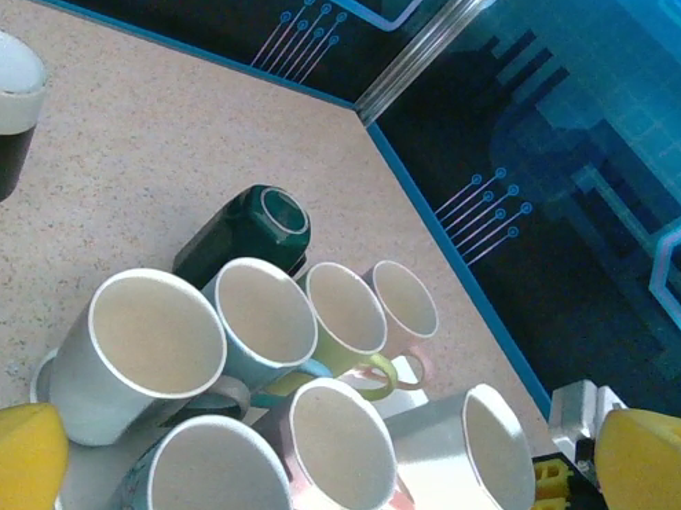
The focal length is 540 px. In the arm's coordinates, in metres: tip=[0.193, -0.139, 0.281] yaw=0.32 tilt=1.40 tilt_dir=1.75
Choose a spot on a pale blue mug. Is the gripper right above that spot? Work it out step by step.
Pale blue mug: pixel (204, 502)
Where the gripper would land: below the picture
Gap right in the picture ≈ 0.086 m
Gap up in the picture ≈ 0.087 m
Picture right, in the arm's axes = (cos(yaw), sin(yaw)) = (cos(0.32), sin(0.32)) = (0.949, 0.315)
Picture up, in the arm's axes = (-sin(yaw), cos(yaw)) = (-0.315, 0.949)
Move = gap right × picture right + gap up × picture up = 0.086 × (0.949, 0.315) + 0.087 × (-0.315, 0.949) = (0.054, 0.110) m
New position = tip + move = (0.193, -0.139) + (0.054, 0.110) = (0.247, -0.029) m
Distance to move = √(0.054² + 0.110²) = 0.123 m
Lined up (within 0.02 m)? 0.123 ≥ 0.02, so no
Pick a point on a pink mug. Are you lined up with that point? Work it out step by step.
Pink mug: pixel (329, 439)
Where the gripper would land: below the picture
Gap right in the picture ≈ 0.148 m
Gap up in the picture ≈ 0.134 m
Picture right, in the arm's axes = (cos(yaw), sin(yaw)) = (cos(0.32), sin(0.32)) = (0.949, 0.315)
Picture up, in the arm's axes = (-sin(yaw), cos(yaw)) = (-0.315, 0.949)
Move = gap right × picture right + gap up × picture up = 0.148 × (0.949, 0.315) + 0.134 × (-0.315, 0.949) = (0.098, 0.174) m
New position = tip + move = (0.193, -0.139) + (0.098, 0.174) = (0.291, 0.035) m
Distance to move = √(0.098² + 0.174²) = 0.200 m
Lined up (within 0.02 m)? 0.200 ≥ 0.02, so no
